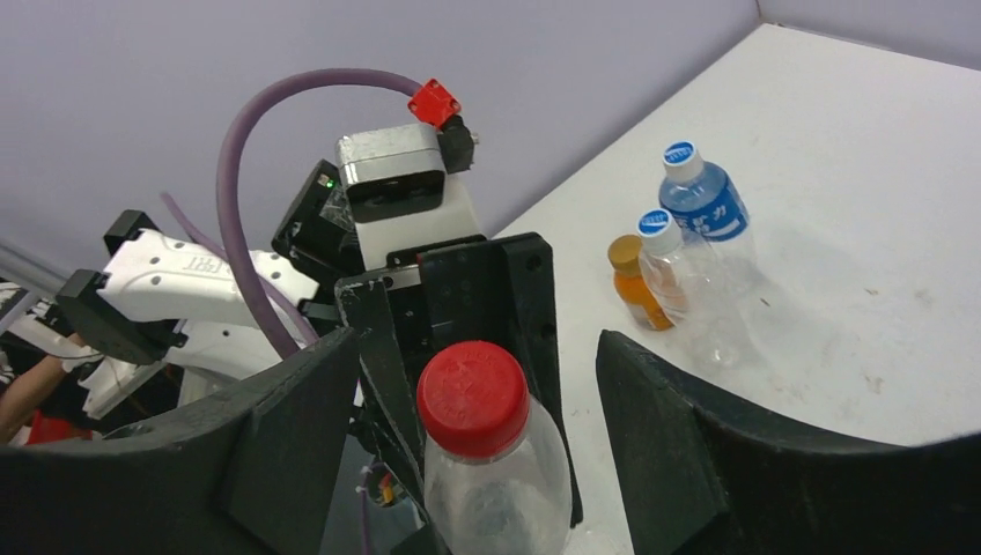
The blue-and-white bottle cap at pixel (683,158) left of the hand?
No
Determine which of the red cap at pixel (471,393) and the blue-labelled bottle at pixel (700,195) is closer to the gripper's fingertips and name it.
The red cap
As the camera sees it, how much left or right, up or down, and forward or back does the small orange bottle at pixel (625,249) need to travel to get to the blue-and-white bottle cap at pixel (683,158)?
Right 0.9 inches, up 2.8 inches and back 3.9 inches
